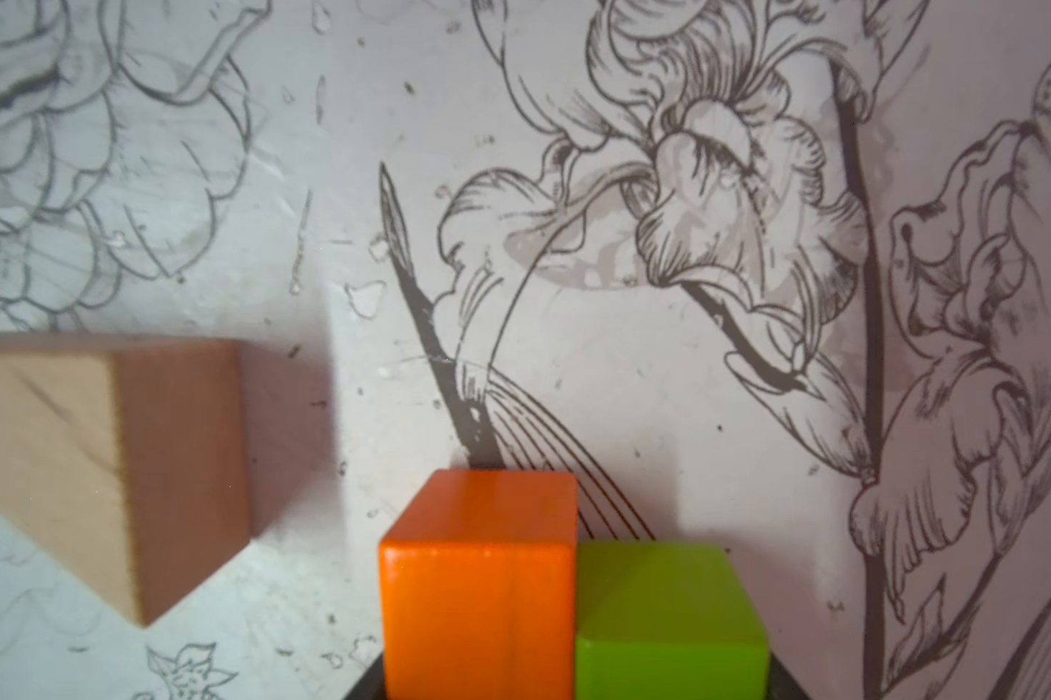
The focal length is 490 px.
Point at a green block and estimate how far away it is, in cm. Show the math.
Position in the image: (673, 657)
Endpoints: (576, 685), (766, 687)
Size in pixels = sqrt((766 - 576)**2 + (687 - 685)**2) = 190 px
Physical size ~ 3.1 cm
Distance from the camera = focal length * physical size / size in pixels = 490 * 3.1 / 190 = 8.0 cm
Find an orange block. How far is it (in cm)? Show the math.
Position in the image: (476, 555)
Endpoints: (384, 649), (573, 649)
Size in pixels = 573 - 384 = 189 px
Physical size ~ 2.9 cm
Distance from the camera = focal length * physical size / size in pixels = 490 * 2.9 / 189 = 7.5 cm
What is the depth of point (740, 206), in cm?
10.0
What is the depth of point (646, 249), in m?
0.100
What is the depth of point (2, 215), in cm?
9.2
